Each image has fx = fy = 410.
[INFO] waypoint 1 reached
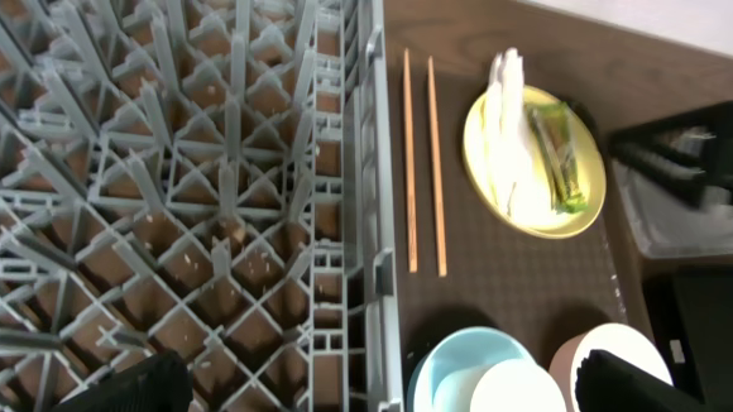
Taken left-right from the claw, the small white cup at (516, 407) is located 3.8 in right.
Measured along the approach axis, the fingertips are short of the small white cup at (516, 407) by 5.1 in.
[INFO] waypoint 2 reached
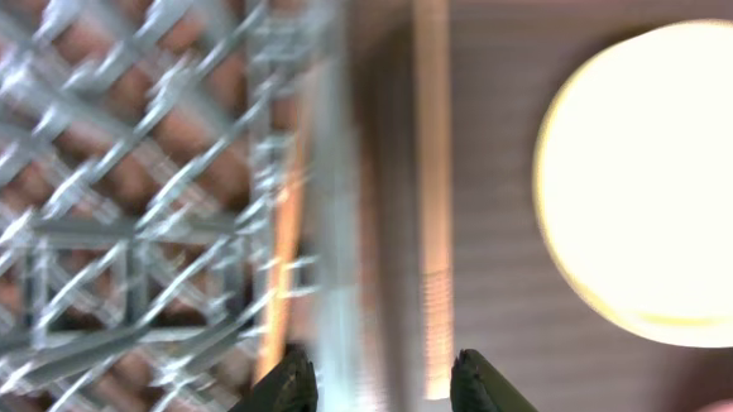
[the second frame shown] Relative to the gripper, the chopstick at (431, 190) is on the right.
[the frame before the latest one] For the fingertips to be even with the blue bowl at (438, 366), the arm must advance 6.8 in.
